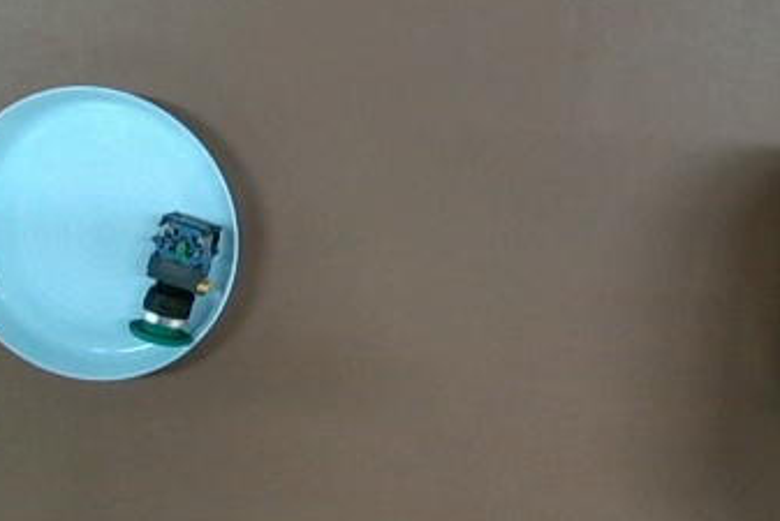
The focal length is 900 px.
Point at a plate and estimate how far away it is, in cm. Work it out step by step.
Pixel: (65, 184)
Edges: (91, 86), (91, 378)
Size in the image = 378 - 86 = 292 px
True size ≈ 18.4 cm
Distance from the camera = focal length · true size / size in the image = 900 · 18.4 / 292 = 56.7 cm
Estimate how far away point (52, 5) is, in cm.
54.7
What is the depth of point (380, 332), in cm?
57.4
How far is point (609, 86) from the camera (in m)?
0.542
